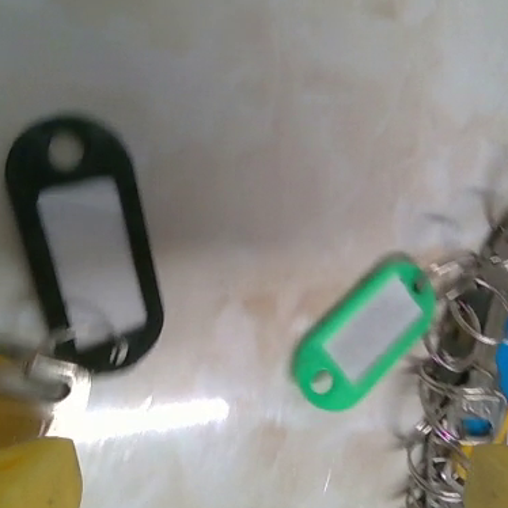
Is it true that the separate key at (48,379) is anywhere but the left half of the image? Answer: no
If you read the image row by row starting at the top edge, which of the separate key at (48,379) or the black oval tag at (86,243) comes up first? Answer: the black oval tag
